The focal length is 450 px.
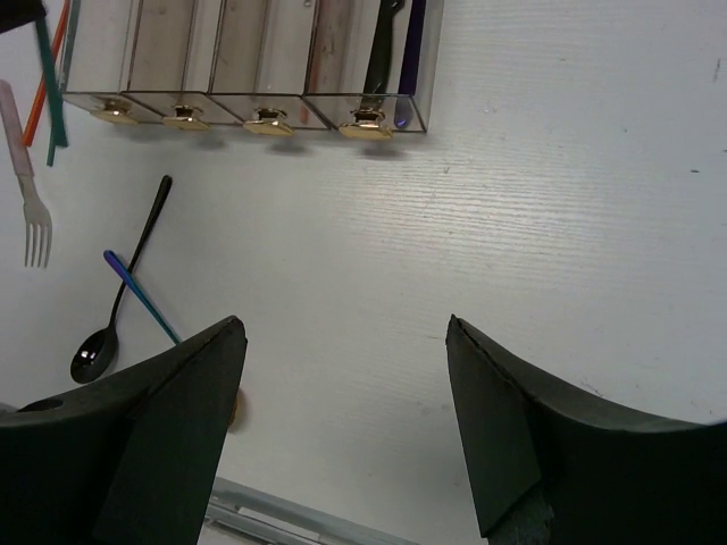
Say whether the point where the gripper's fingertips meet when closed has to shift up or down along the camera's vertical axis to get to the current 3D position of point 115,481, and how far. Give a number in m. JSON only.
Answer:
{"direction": "down", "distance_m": 0.017}

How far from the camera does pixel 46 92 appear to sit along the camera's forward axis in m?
0.47

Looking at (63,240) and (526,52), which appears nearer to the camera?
(526,52)

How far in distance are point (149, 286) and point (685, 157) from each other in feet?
1.46

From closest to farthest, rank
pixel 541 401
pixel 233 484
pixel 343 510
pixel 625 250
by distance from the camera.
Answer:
pixel 541 401 → pixel 625 250 → pixel 343 510 → pixel 233 484

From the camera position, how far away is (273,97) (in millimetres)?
317

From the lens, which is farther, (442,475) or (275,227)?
(275,227)

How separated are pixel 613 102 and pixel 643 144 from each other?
36 mm

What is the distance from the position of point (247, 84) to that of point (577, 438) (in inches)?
16.05

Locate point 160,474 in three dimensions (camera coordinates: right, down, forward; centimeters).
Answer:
(-4.1, 3.9, 8.8)

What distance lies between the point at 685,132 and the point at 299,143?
0.28 metres

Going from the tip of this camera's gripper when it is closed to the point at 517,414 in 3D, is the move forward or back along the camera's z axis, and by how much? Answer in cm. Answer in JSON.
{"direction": "back", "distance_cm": 6.6}

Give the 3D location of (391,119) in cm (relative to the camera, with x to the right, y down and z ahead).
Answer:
(2.0, -11.7, 32.4)

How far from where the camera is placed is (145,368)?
97 millimetres

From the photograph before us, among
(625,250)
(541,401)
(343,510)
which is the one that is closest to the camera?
(541,401)

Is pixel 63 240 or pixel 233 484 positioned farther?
pixel 63 240

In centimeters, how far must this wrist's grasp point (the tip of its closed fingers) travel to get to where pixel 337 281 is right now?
21.5

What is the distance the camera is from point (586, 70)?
0.32 meters

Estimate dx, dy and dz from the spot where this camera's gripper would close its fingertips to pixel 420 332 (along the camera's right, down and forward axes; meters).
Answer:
(0.050, 0.024, 0.192)

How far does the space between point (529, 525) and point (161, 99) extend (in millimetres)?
388

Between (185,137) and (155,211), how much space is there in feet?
0.25

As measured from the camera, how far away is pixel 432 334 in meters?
0.34

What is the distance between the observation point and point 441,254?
340 millimetres

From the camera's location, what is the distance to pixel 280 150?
384 mm

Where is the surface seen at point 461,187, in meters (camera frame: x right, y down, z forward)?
(0.074, -0.070, 0.338)

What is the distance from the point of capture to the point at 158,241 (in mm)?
417

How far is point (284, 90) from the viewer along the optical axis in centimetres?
38.4
